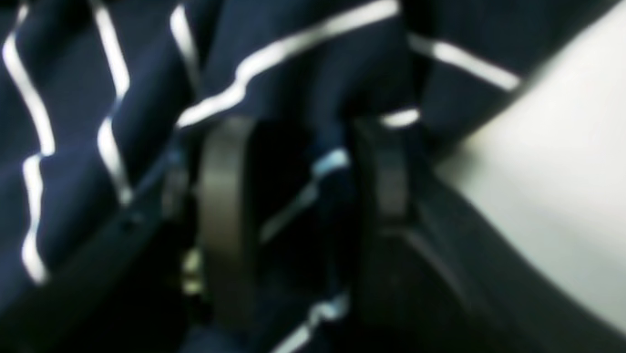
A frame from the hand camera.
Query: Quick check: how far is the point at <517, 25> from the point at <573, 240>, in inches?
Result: Somewhere around 1.9 in.
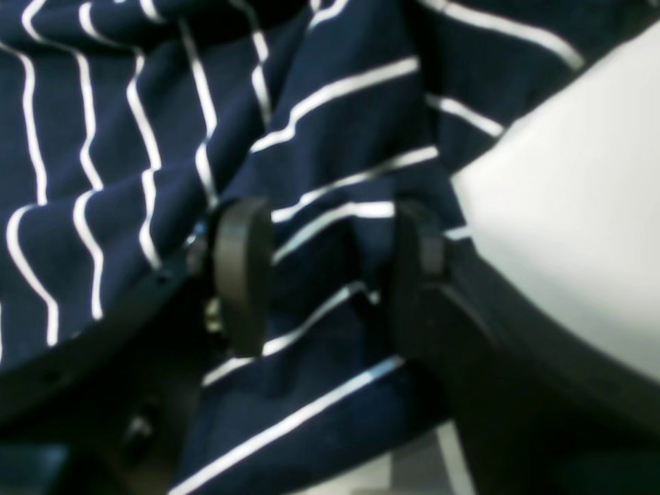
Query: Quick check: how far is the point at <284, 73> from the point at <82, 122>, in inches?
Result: Somewhere around 3.3 in.
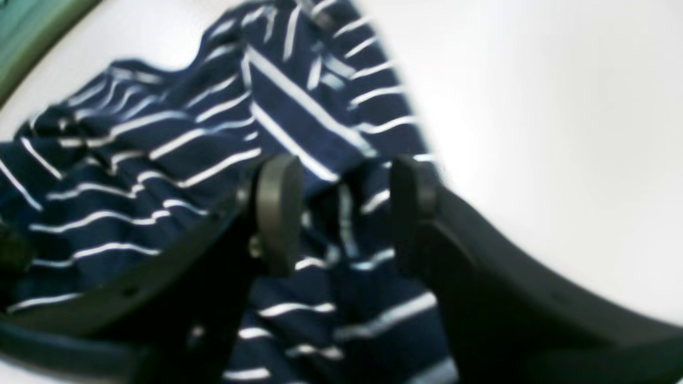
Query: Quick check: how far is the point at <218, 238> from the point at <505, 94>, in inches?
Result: Somewhere around 7.4 in.
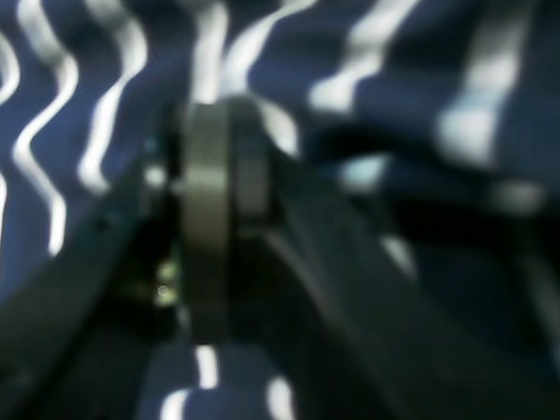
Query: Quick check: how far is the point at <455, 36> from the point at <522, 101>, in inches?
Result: Somewhere around 0.8 in.
